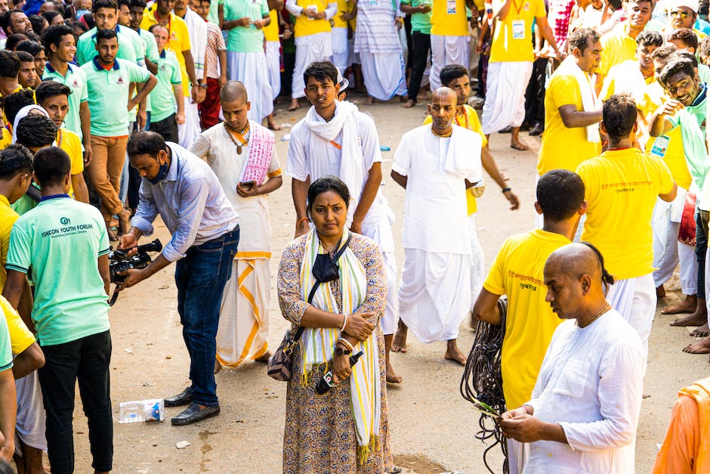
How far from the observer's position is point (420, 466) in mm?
9904

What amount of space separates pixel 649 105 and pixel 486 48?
9.96 meters

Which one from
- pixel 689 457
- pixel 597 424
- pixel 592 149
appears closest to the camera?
pixel 689 457

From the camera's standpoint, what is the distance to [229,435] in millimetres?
10676

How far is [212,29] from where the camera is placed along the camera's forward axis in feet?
69.2

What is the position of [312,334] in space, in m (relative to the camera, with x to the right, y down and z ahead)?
(-0.22, 0.50, 8.43)

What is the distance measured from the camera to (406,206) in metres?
12.2

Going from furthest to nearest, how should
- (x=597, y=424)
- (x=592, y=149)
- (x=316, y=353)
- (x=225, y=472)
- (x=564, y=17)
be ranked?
(x=564, y=17), (x=592, y=149), (x=225, y=472), (x=316, y=353), (x=597, y=424)

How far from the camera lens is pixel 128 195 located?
18306 mm

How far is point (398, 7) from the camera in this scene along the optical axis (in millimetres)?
25915

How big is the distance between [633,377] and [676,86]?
21.9 ft

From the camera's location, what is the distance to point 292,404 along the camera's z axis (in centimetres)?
854

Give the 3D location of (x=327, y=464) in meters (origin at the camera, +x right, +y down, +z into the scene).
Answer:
(-0.14, 1.17, 8.48)

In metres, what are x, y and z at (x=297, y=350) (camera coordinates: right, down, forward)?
(-0.30, 0.59, 8.56)

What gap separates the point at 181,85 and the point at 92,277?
1066cm

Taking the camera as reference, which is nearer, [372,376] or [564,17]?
[372,376]

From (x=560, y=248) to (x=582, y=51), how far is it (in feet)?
21.9

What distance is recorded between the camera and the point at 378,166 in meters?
11.5

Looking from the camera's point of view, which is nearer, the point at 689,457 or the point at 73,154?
the point at 689,457

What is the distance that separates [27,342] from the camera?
284 inches

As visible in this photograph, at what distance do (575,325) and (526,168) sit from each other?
1441 centimetres

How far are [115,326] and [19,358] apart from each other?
6425 mm

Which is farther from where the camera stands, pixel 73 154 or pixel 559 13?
pixel 559 13
